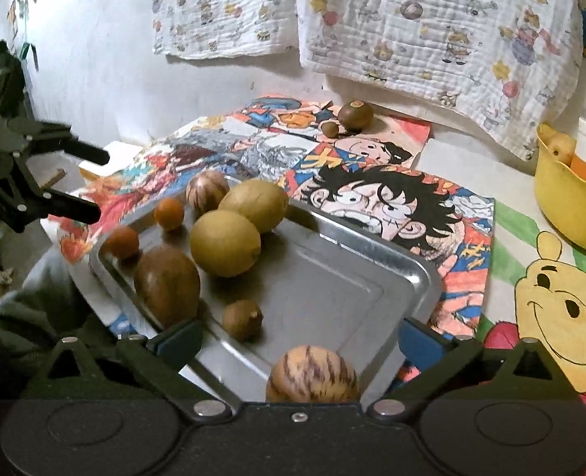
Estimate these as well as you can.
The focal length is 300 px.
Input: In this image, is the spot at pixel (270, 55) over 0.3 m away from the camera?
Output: yes
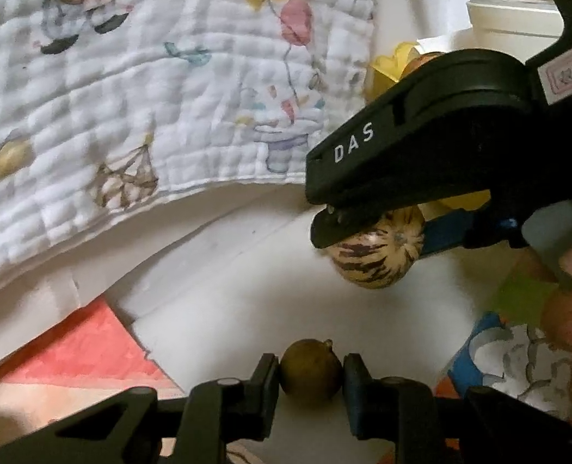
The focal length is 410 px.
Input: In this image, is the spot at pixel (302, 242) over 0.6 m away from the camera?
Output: no
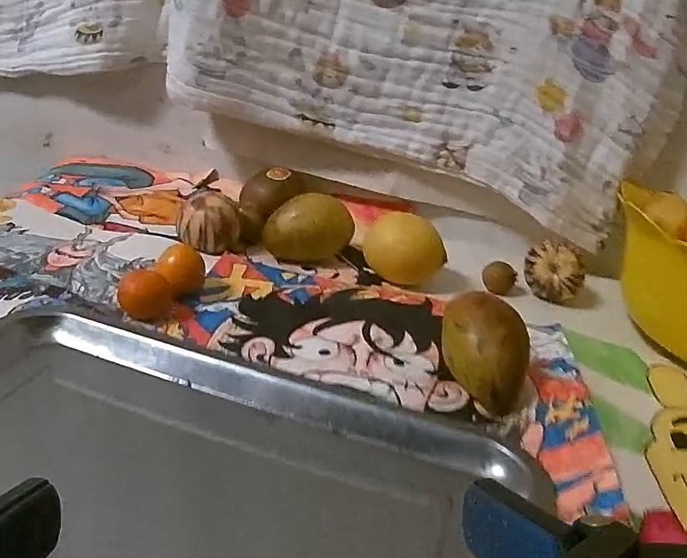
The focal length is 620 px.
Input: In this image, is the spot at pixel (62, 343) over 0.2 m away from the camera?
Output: yes
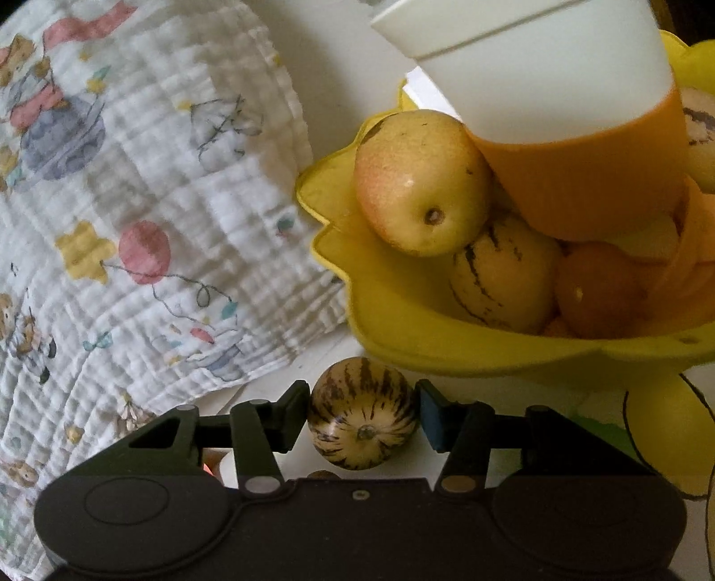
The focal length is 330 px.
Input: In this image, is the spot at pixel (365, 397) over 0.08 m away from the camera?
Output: yes
